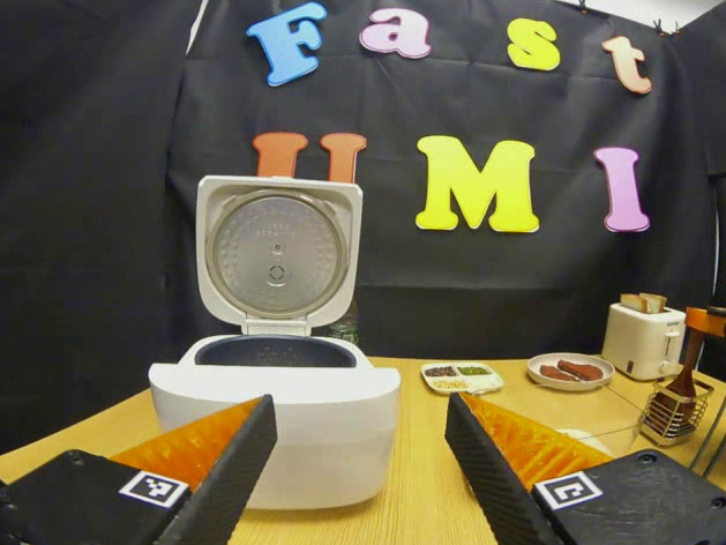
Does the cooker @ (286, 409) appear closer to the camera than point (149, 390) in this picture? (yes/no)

yes

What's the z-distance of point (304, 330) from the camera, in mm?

Point (304, 330) appears at a camera distance of 539 mm.

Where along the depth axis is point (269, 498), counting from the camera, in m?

Measured from the camera, point (269, 498) is 0.283 m away.

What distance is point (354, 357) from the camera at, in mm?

Point (354, 357) lies at roughly 453 mm from the camera.

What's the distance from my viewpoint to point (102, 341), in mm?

The distance from the camera to point (102, 341) is 770 mm.

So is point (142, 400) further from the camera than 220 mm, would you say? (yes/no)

yes

